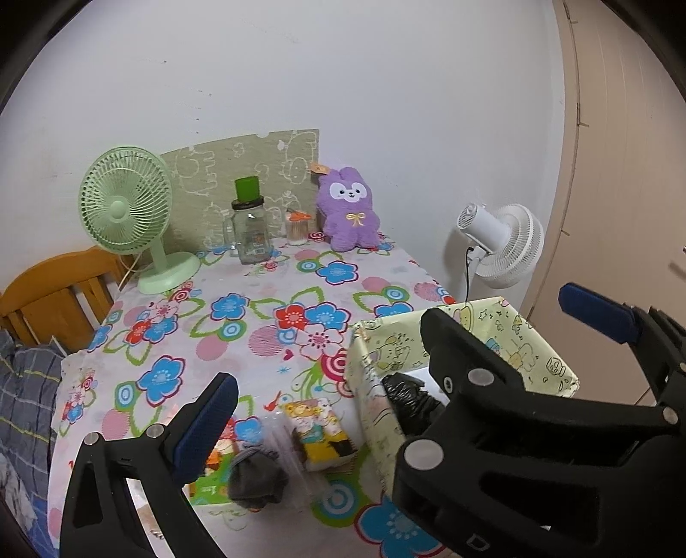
### Depth of the small orange-lidded pot at pixel [297, 228] from the viewer?
(A) 11 inches (B) 36 inches (C) 16 inches (D) 24 inches
D

### Depth of the box at pixel [377, 352] from the viewer?
(A) 11 inches (B) 7 inches (C) 4 inches (D) 3 inches
A

### Depth of the yellow tissue pack at pixel [320, 434] from the viewer?
(A) 4 inches (B) 17 inches (C) 9 inches
C

### Depth of the crumpled grey cloth at pixel [257, 477] from the viewer?
(A) 7 inches (B) 4 inches
A

### Depth of the purple plush bunny at pixel [350, 210] from the viewer?
(A) 38 inches (B) 23 inches (C) 62 inches
B

### Depth of the surface at [284, 484] from the viewer?
(A) 7 inches (B) 3 inches (C) 15 inches
A

